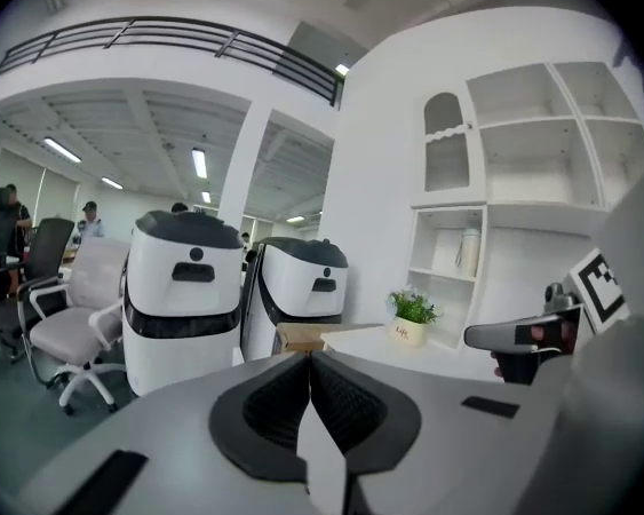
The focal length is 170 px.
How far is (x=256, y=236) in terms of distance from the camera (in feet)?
15.859

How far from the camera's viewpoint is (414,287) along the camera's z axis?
0.701 m

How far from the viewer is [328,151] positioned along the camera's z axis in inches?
81.03

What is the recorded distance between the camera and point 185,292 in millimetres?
548

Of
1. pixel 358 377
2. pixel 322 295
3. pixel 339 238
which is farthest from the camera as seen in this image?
pixel 339 238

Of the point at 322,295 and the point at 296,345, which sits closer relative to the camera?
the point at 296,345

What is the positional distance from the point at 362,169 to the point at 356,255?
2.388ft

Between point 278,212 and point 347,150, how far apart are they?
3.913 meters

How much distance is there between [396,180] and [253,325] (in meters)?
1.277

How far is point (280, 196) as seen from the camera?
15.132 feet

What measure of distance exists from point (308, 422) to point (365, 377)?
0.460 metres

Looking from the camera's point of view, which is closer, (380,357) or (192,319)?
(380,357)

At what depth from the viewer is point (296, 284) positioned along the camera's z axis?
849 millimetres

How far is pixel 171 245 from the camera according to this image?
1.638 feet

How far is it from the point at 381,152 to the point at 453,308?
1.152 metres

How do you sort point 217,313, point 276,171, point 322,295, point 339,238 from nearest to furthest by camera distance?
point 217,313 < point 322,295 < point 339,238 < point 276,171

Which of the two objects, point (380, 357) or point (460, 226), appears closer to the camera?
point (380, 357)

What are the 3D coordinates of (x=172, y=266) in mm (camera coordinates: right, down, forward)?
(-549, 26, 505)

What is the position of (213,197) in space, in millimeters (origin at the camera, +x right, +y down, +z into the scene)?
(-3095, -1775, 4310)

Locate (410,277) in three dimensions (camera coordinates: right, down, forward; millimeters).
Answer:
(362, 79, 669)

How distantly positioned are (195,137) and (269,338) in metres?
3.157

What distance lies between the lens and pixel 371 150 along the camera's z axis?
4.225ft

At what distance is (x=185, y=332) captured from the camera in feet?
1.764
